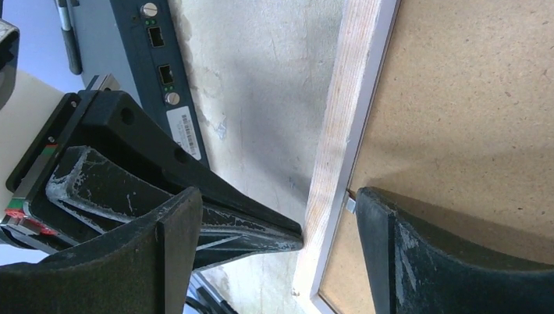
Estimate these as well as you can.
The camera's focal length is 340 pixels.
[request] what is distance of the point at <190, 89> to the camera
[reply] approx. 11.5 inches
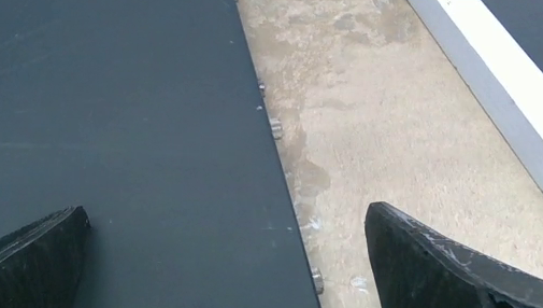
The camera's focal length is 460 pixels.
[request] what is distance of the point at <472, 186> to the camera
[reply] approx. 8.6 inches
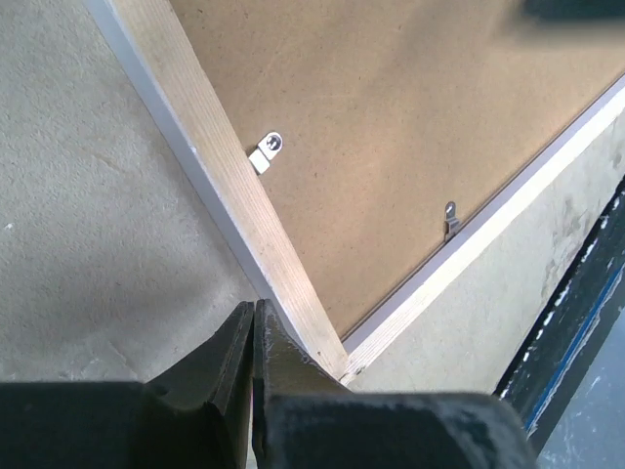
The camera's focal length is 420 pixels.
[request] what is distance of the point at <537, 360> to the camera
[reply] approx. 13.5 inches
